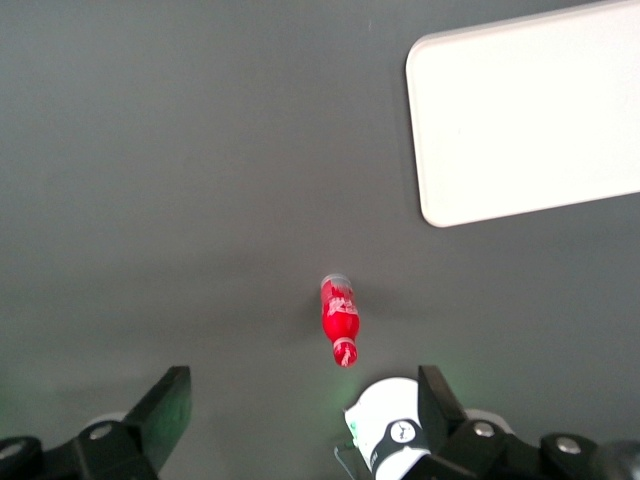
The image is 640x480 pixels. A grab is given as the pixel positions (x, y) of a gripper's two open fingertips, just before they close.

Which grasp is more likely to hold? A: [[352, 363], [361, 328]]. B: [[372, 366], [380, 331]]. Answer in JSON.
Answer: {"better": "A", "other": "misses"}

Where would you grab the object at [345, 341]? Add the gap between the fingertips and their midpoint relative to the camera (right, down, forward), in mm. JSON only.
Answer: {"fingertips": [[324, 342], [363, 344]], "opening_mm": 50, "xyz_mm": [24, 129, 483]}

